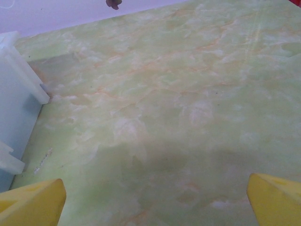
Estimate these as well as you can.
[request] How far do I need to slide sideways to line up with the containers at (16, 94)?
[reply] Left: 0.141 m.
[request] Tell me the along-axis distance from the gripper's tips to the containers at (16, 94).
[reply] 0.109 m.
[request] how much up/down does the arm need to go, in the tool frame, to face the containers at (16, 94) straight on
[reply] Up: 0.011 m.
